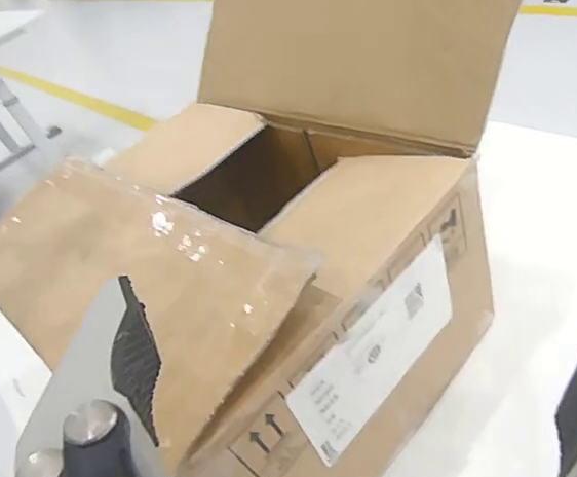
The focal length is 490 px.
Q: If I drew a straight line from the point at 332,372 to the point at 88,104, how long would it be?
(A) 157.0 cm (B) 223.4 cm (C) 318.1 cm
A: (C) 318.1 cm
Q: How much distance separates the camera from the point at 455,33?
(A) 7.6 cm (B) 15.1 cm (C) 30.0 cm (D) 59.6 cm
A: (C) 30.0 cm
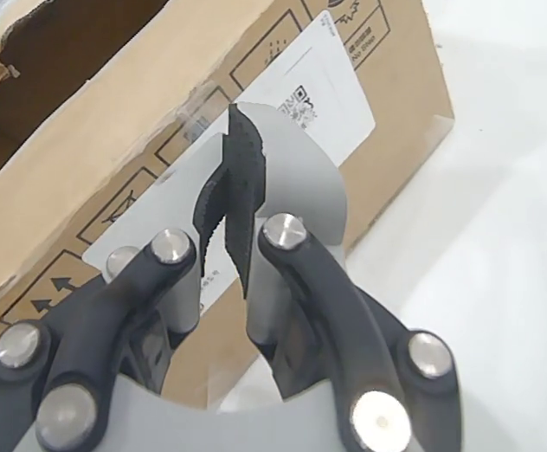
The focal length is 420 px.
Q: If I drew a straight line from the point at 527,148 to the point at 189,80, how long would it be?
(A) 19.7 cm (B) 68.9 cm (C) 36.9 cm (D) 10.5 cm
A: (A) 19.7 cm
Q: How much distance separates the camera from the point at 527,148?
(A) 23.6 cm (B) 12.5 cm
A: (A) 23.6 cm
